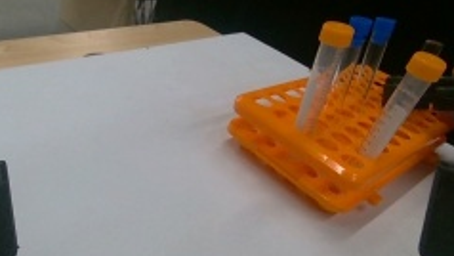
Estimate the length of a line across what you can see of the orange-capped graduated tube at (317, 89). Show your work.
Actual size ≈ 8.1 cm
Edge pixels: (304, 131), (340, 22)
Size in pixels = √((340 − 304)² + (131 − 22)²) = 115 px
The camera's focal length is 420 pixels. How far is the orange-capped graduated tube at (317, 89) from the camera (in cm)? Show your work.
Distance = focal length × actual size ÷ size in pixels = 420 × 8.1 ÷ 115 = 29.6 cm
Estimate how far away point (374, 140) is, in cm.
30.1
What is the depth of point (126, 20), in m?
1.872
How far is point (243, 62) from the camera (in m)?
0.536
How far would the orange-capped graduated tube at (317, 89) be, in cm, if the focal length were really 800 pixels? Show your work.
Distance = focal length × actual size ÷ size in pixels = 800 × 8.1 ÷ 115 = 56.3 cm
